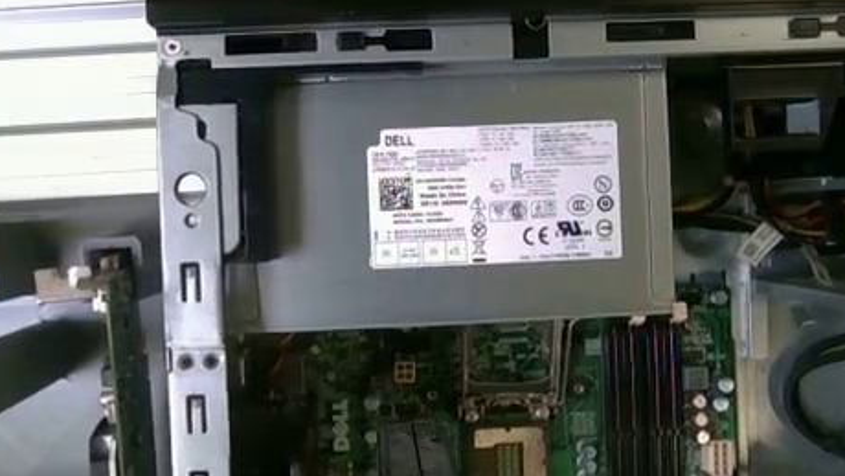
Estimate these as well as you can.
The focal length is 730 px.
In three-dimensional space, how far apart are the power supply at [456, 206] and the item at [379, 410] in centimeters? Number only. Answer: 17.5
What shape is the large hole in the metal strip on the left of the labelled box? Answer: The hole is round.
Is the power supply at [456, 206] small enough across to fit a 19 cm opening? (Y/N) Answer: Y
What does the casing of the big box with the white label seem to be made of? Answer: It seems to be made of grey metal.
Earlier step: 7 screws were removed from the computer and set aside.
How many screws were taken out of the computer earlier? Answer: Earlier, 7 screws were taken out.
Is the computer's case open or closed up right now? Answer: The case is open, with its inside parts showing.
